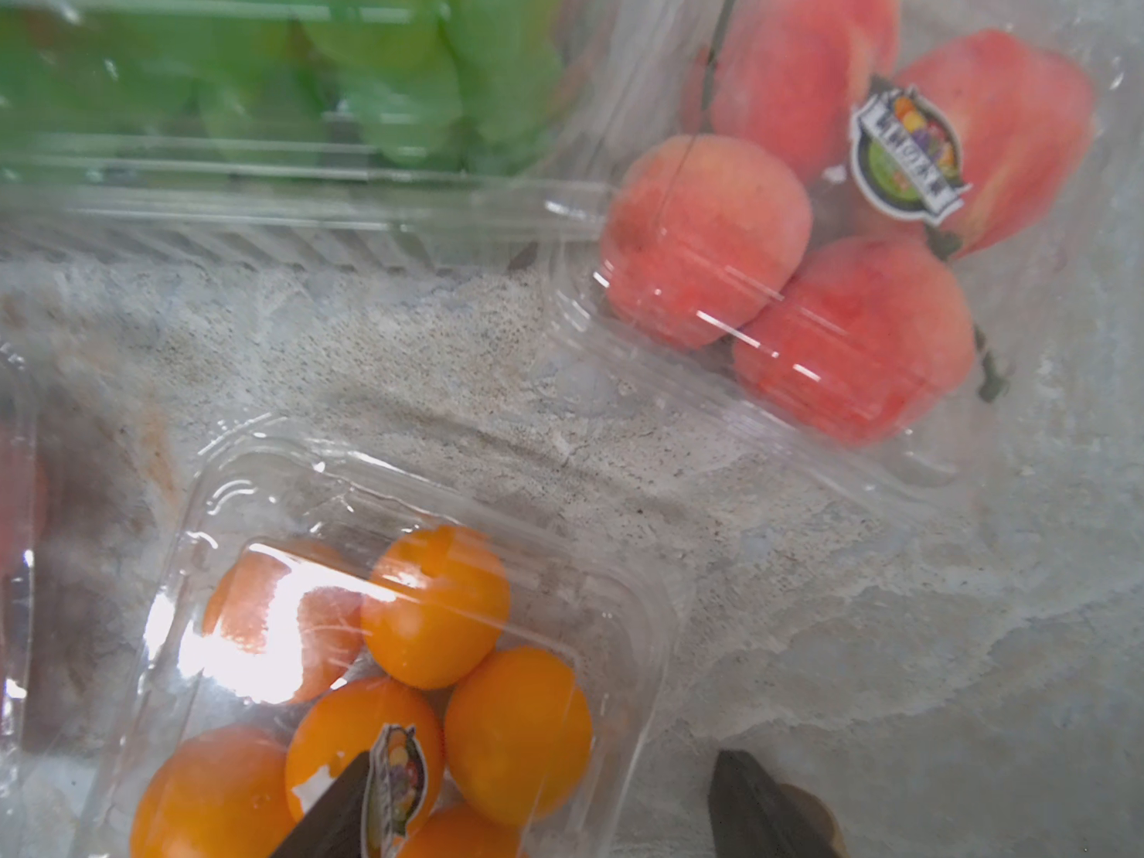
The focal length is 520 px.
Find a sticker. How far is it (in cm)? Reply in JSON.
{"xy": [907, 148], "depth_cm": 10.2}
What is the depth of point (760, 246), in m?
0.10
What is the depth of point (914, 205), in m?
0.10
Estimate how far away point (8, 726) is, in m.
0.13
